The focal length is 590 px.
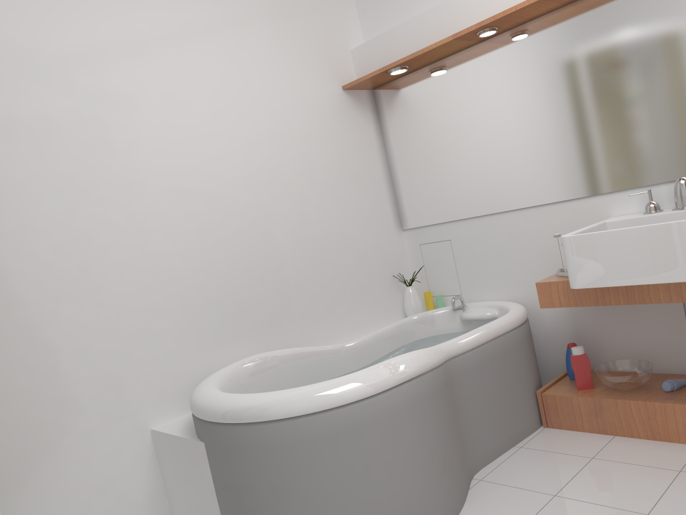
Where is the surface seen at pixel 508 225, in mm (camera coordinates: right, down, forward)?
(890, -171, 3190)

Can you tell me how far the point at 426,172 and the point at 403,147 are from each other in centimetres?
22

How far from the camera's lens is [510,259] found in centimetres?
322

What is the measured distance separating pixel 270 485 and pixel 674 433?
1658mm

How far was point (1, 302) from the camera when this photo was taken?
2.18m

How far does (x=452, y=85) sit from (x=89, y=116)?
6.13ft

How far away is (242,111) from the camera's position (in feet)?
9.82

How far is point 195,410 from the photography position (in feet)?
7.21

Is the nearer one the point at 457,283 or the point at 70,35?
the point at 70,35

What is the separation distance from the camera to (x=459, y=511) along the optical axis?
2249mm

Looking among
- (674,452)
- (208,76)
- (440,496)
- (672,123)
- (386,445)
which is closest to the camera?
(386,445)

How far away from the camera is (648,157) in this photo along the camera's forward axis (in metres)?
2.62

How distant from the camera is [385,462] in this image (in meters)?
2.01

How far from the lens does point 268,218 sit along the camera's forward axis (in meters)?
3.03

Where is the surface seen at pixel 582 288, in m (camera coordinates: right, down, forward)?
(0.96, 0.12, 2.39)

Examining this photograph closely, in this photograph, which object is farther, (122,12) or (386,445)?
(122,12)

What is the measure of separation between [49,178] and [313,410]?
1394 mm

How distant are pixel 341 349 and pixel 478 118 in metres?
1.43

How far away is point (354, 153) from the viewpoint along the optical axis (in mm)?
3505

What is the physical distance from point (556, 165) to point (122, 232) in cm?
206

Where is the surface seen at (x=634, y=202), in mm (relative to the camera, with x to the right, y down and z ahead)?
(1326, -249, 2707)

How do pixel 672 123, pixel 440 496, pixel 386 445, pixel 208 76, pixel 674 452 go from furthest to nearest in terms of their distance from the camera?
pixel 208 76, pixel 672 123, pixel 674 452, pixel 440 496, pixel 386 445
